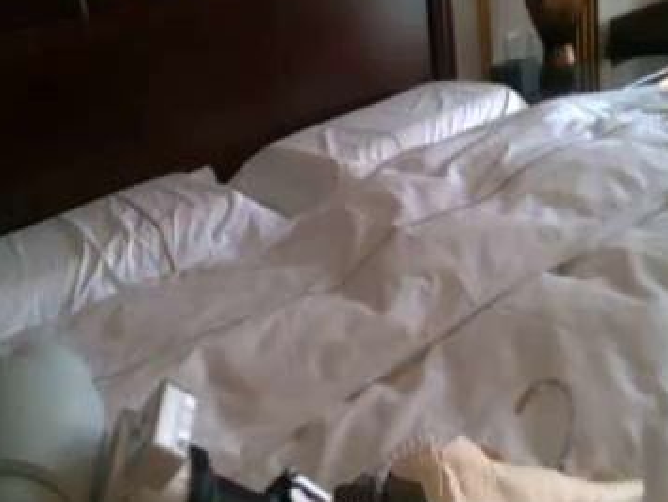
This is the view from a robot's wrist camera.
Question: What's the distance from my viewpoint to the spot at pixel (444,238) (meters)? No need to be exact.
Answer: 0.90

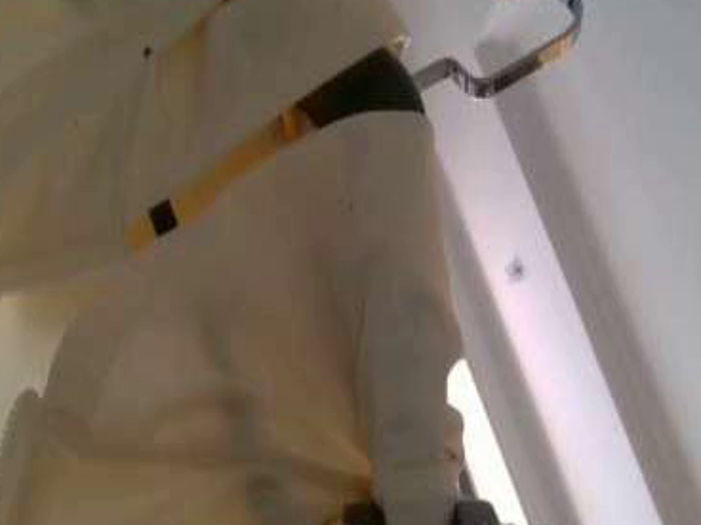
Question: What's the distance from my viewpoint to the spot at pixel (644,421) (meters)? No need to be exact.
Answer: 2.50

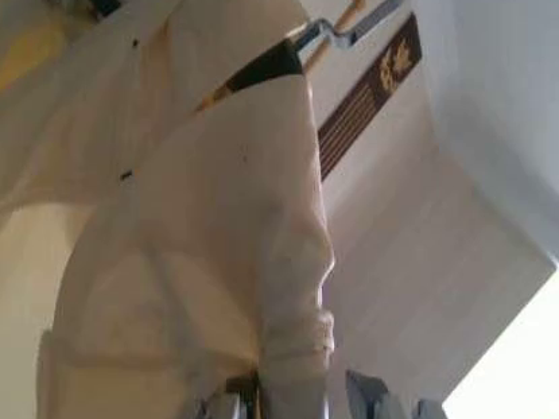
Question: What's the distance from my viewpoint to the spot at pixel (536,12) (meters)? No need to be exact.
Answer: 2.25

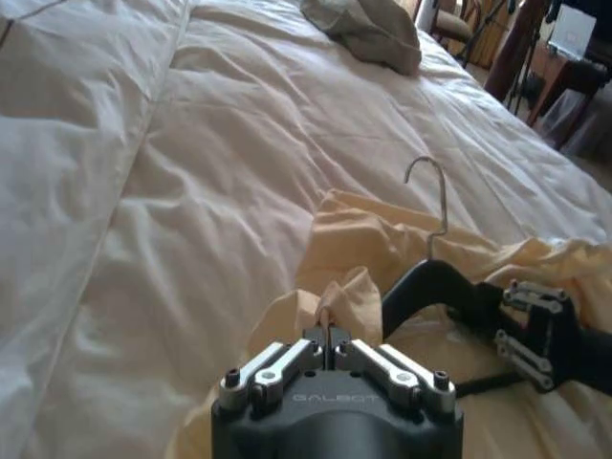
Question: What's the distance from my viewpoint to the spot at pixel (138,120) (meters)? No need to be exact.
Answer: 0.45

